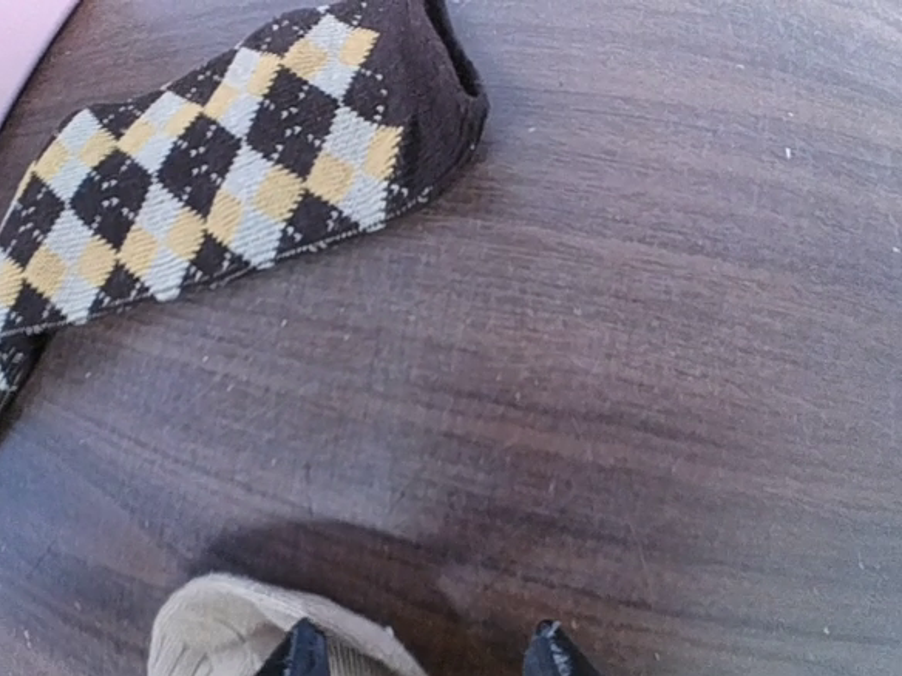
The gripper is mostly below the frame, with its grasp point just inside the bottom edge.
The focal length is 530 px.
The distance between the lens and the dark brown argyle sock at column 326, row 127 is 4.7 inches.
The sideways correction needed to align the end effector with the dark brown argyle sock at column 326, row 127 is 0.9 inches to the left.
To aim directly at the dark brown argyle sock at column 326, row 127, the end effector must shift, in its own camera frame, up.
